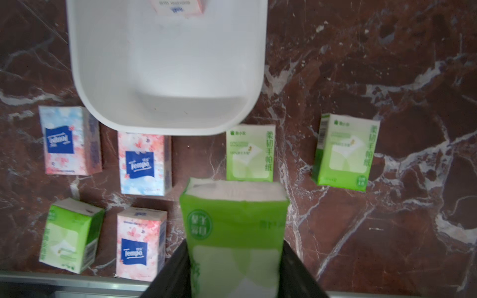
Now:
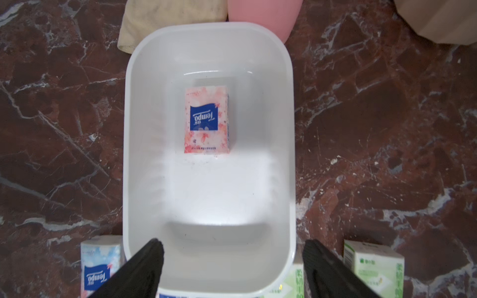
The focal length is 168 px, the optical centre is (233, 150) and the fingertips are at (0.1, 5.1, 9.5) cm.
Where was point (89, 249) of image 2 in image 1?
[47, 110]
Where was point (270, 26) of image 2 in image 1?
out of view
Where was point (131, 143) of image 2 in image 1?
out of view
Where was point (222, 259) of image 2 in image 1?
[189, 123]
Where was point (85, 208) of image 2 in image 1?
[45, 81]
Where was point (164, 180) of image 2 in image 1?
[128, 44]
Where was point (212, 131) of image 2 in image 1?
out of view
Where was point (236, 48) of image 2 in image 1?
out of view
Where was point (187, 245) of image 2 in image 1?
[155, 116]
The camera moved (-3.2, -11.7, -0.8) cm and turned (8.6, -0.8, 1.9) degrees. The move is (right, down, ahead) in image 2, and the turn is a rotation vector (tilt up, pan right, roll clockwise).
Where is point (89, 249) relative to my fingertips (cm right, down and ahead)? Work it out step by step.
Match in image 1: (47, 110)
Lens distortion: small, but non-square pixels can throw off triangulation
Depth ≈ 20.2 cm
Right of the camera ≈ -17.4 cm
Down from the camera ≈ 11.2 cm
From the fingertips = (right, down, depth) − fingertips = (-17.4, 11.2, 20.2) − (0.1, 5.1, 9.5) = (-17.5, 6.1, 10.7) cm
Would closing now pinch that exact spot? no
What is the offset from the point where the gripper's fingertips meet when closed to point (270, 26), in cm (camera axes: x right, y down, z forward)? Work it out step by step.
Match in image 1: out of view, so can't triangulate
Depth ≈ 17.8 cm
Right of the camera ≈ 4.0 cm
Down from the camera ≈ -12.2 cm
From the fingertips = (right, down, depth) − fingertips = (4.0, -12.2, 17.8) − (0.1, 5.1, 9.5) = (3.9, -17.3, 8.3) cm
Would closing now pinch that exact spot? no
